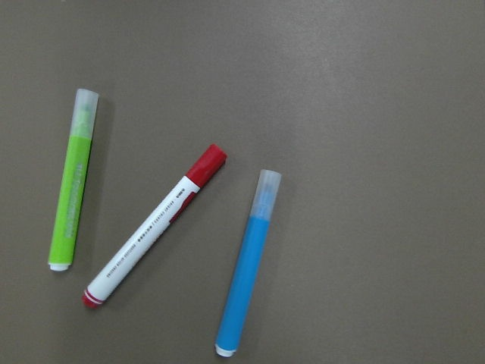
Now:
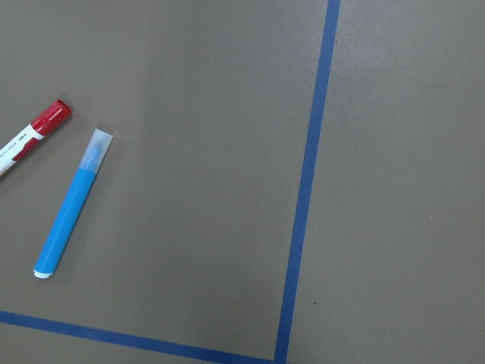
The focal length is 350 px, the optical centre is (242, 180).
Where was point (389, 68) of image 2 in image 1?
out of view
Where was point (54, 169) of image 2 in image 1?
[215, 225]
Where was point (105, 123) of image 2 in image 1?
[267, 164]
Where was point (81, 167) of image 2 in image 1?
[256, 215]
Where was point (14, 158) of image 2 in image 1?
[170, 220]
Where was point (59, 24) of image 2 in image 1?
[191, 61]
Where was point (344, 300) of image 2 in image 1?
out of view
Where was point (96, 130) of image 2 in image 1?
[263, 171]
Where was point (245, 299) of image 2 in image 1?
[467, 335]
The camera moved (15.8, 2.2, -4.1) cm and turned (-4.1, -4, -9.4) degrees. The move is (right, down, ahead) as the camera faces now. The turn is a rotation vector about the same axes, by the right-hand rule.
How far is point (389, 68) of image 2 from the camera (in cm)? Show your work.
Same point in image 1: out of view, so can't triangulate
Depth by eye ~ 28.4 cm
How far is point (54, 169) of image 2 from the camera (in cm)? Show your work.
Same point in image 1: (215, 225)
Lens distortion: small
Without the rotation = (215, 225) rotated by (4.1, 4, 9.4) degrees = (235, 197)
Shift in x = 235 - 54 = 181 px
Pixels from centre = 235 - 242 = -7 px
Depth = (focal length * move right - pixels from centre * move ahead) / shift = (350 * 15.8 - (-7) * (-4.1)) / 181 = (5530 - 28.7) / 181 = 5501.3 / 181 = 30.4 cm
